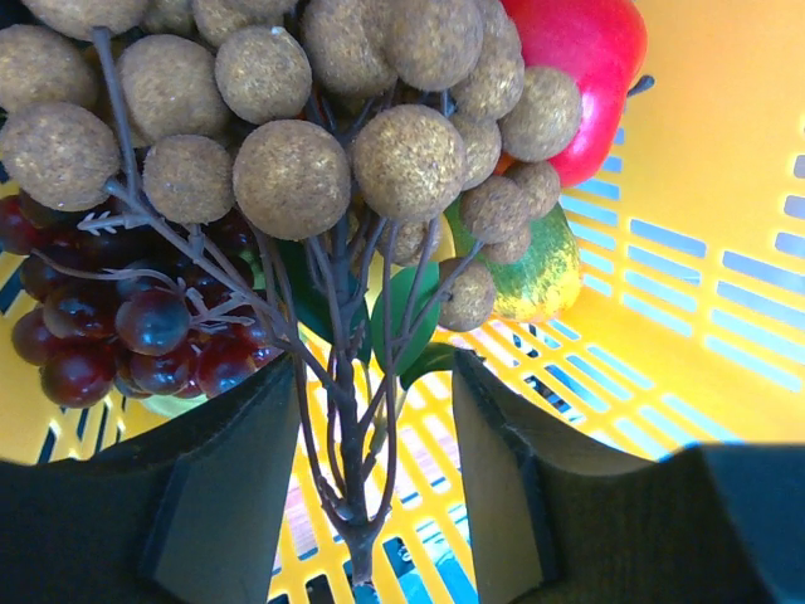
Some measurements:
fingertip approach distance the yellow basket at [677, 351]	6.2 centimeters.
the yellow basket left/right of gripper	Right.
